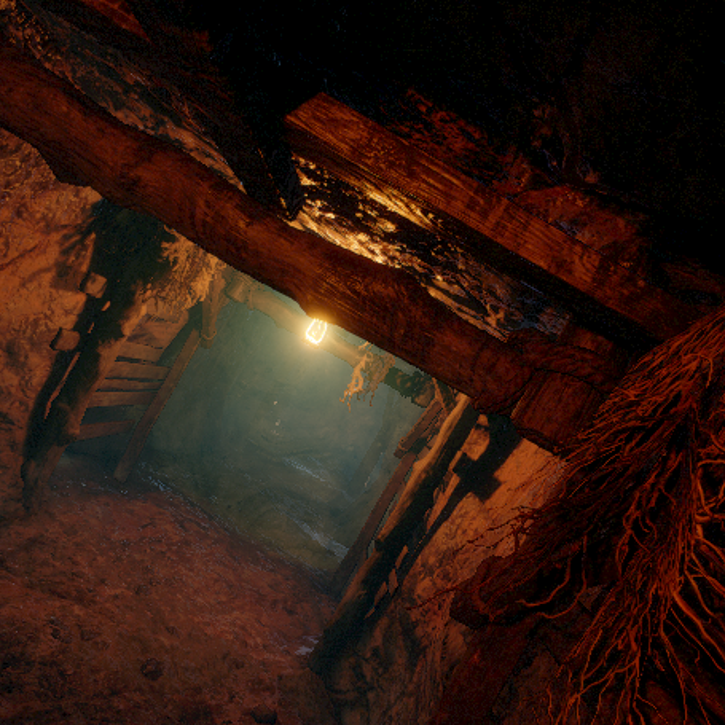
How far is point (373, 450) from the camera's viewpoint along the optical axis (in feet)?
57.3

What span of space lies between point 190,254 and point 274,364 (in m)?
11.6

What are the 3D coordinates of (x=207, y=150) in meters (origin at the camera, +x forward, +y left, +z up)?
(4.18, 1.19, 1.62)

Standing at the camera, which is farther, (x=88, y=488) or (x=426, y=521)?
(x=88, y=488)

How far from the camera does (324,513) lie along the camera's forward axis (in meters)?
13.1

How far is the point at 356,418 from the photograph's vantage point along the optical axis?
22569mm

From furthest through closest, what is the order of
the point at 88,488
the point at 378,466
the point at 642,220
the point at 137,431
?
the point at 378,466, the point at 137,431, the point at 88,488, the point at 642,220

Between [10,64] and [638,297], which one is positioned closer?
[638,297]

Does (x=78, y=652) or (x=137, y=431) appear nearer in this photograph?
(x=78, y=652)

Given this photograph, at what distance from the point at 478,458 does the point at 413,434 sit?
208cm

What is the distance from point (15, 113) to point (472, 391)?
2.61m

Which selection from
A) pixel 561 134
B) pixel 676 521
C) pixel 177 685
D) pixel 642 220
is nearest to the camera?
pixel 676 521

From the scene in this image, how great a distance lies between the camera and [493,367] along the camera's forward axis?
2.51 m

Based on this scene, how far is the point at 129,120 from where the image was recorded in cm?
473

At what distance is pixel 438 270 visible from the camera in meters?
3.63

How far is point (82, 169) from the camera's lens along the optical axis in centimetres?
272

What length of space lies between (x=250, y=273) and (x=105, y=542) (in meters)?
5.62

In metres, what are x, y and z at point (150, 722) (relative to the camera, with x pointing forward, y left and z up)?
(4.03, 1.78, -3.03)

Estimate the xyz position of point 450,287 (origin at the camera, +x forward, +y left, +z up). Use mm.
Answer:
(3869, -659, 540)

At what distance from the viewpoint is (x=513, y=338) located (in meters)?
2.63

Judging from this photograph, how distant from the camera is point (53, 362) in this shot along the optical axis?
593 centimetres

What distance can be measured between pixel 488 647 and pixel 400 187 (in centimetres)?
205

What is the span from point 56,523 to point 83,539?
374 mm
